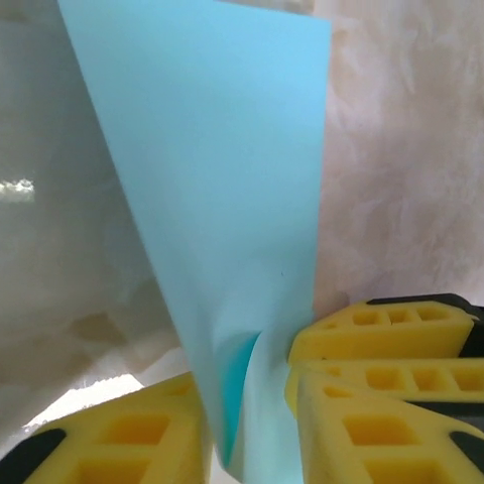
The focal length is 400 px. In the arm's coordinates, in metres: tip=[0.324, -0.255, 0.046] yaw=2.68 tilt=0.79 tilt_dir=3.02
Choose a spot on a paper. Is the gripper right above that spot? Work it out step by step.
Paper: pixel (208, 90)
Spot straight below the gripper: (212, 362)
Error right in the image ≈ 0.007 m
Error up in the image ≈ 0.071 m
Image right, in the arm's axes = (cos(yaw), sin(yaw)) = (cos(2.68), sin(2.68)) = (-0.895, 0.445)
Image up, in the arm's axes = (-sin(yaw), cos(yaw)) = (-0.445, -0.895)
Move = error right * image right + error up * image up = 0.007 * (-0.895, 0.445) + 0.071 * (-0.445, -0.895) = (-0.038, -0.060) m
Target = tip + move = (0.324, -0.255) + (-0.038, -0.060) = (0.286, -0.315) m
Distance to move = sqrt((-0.038)^2 + (-0.060)^2) = 0.071 m
Lined up (within 0.02 m)? 0.071 >= 0.02, so no
